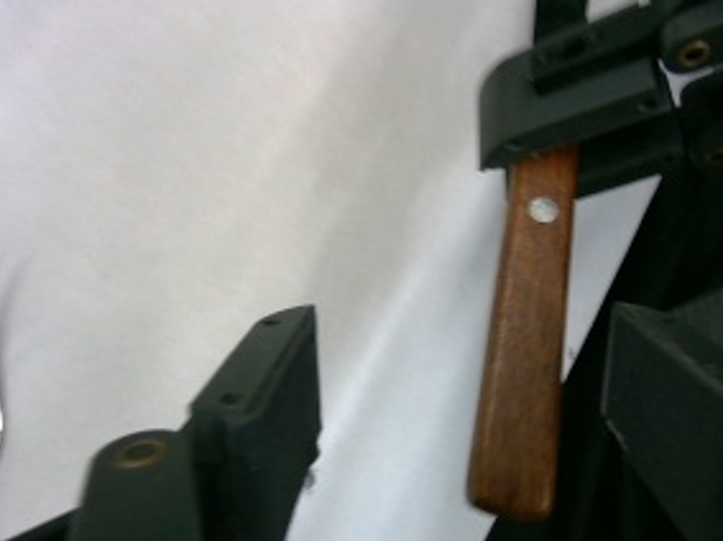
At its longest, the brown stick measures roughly 0.076 meters.
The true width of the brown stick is 0.014 meters.
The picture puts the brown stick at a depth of 0.103 meters.
